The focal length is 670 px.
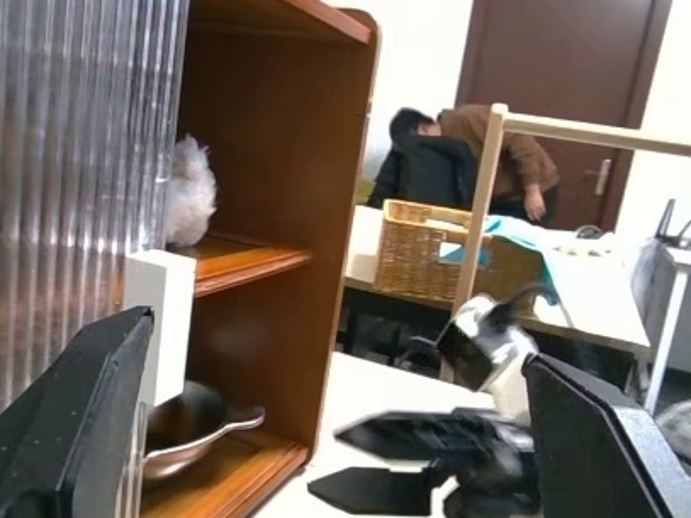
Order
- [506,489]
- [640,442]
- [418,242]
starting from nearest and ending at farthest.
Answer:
[640,442], [506,489], [418,242]

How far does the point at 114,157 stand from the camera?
0.247 metres

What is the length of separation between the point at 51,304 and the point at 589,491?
198 mm

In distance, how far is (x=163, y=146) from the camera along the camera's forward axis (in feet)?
0.896

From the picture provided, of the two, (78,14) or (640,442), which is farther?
(78,14)

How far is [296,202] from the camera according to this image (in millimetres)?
474

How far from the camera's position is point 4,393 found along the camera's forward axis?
0.219 m

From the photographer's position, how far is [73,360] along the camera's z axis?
83 mm

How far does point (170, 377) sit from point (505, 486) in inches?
6.77

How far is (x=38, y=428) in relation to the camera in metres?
0.071

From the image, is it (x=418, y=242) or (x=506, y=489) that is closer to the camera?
(x=506, y=489)

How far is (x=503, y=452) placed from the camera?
0.329m

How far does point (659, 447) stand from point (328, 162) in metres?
0.391

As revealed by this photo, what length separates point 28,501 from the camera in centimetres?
6.4

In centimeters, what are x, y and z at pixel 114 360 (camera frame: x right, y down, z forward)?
(-3.0, 1.3, 8.5)

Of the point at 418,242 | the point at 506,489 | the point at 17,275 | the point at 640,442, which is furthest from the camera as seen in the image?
the point at 418,242

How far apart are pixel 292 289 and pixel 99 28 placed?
0.283 metres

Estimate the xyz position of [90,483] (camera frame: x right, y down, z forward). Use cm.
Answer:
(-2.9, 2.6, 7.3)

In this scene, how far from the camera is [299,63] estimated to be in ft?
1.490

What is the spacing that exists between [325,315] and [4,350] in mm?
287

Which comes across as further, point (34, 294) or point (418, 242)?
point (418, 242)

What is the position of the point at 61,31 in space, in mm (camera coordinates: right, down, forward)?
(-91, -74, 213)

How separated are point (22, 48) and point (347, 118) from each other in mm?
271
